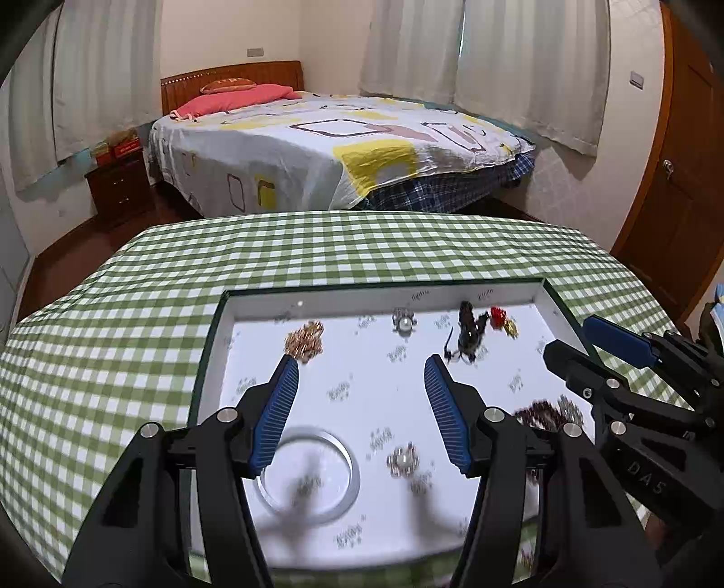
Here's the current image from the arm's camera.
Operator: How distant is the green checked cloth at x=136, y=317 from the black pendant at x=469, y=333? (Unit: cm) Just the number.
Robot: 34.8
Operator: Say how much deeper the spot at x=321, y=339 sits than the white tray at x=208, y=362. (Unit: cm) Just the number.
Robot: 5.7
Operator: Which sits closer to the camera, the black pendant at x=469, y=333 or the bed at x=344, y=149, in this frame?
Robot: black pendant
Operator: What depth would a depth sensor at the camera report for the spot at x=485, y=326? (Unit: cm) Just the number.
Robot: 25.7
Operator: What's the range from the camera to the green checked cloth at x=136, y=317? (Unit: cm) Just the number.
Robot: 23.6
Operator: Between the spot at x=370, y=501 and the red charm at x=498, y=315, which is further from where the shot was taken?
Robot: red charm at x=498, y=315
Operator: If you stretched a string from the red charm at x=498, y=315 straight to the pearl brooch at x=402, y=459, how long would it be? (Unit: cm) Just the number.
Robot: 16.5
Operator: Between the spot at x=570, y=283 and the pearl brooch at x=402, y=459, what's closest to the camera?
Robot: pearl brooch at x=402, y=459
